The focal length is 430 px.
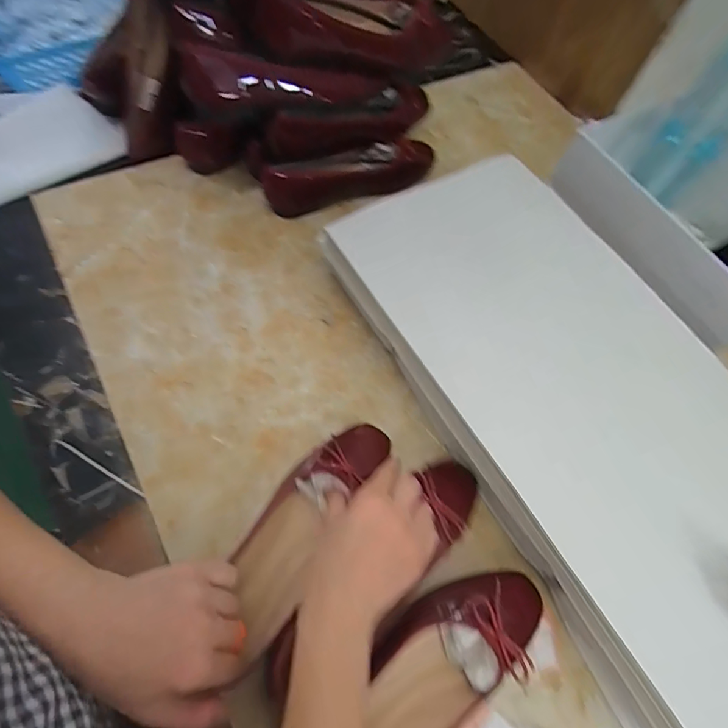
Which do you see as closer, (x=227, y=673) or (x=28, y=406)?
(x=227, y=673)

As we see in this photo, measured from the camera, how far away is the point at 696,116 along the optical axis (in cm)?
51.5

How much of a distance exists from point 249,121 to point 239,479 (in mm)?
391

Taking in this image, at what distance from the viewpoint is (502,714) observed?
36.8cm

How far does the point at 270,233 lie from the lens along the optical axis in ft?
1.81

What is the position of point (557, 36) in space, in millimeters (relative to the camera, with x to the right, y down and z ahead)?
(329, -557, 726)

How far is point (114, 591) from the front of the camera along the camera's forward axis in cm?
29.5

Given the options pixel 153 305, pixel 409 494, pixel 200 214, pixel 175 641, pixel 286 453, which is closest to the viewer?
pixel 175 641

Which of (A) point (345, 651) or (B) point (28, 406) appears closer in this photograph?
(A) point (345, 651)

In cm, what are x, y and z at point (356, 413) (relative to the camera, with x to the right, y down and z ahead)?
(-0.8, 5.2, 46.2)

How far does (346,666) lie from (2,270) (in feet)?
1.79

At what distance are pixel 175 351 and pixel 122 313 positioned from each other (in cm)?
7.5

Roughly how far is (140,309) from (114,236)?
0.11 metres

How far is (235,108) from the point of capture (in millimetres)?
487

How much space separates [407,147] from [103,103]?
1.370ft

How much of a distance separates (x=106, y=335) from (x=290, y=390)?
8.12 inches

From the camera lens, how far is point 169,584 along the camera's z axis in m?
0.30

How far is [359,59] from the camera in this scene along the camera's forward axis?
0.48 metres

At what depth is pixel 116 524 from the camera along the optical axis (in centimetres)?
40.7

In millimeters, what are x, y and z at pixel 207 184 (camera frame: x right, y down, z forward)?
(-211, -243, 584)

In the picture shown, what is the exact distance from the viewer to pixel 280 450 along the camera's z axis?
443 mm

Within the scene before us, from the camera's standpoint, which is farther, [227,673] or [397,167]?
[397,167]

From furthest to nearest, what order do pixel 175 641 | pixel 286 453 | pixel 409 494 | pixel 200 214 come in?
1. pixel 200 214
2. pixel 286 453
3. pixel 409 494
4. pixel 175 641
